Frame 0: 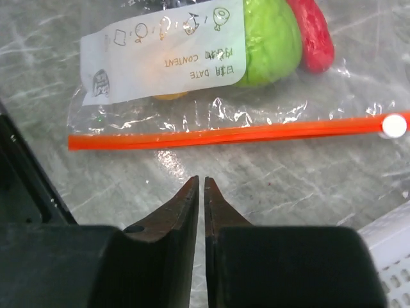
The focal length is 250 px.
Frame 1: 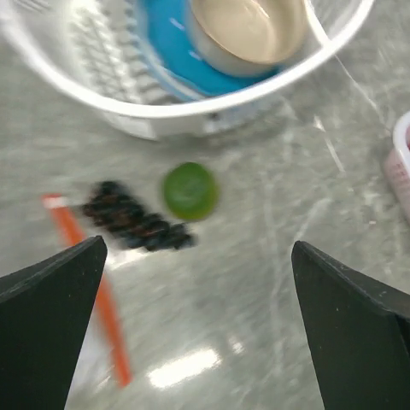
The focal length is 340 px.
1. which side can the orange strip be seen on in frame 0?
Right
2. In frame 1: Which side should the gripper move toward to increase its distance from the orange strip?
Right
